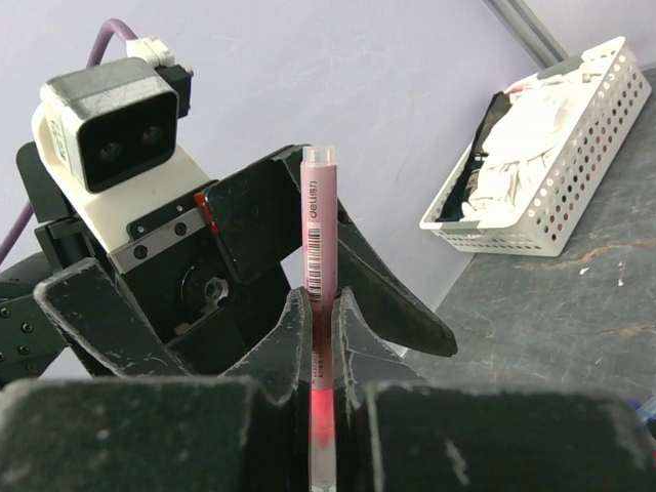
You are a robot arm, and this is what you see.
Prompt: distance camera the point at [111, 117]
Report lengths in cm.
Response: The camera is 15.4 centimeters from the point at [111, 117].

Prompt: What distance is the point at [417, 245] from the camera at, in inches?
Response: Depth: 28.0 inches.

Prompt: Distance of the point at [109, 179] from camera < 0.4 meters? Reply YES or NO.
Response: YES

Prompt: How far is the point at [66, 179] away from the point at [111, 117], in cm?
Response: About 4.5 centimeters apart.

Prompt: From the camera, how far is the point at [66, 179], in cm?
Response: Somewhere near 18.0 centimeters.

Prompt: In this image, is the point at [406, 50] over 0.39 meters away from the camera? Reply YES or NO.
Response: YES

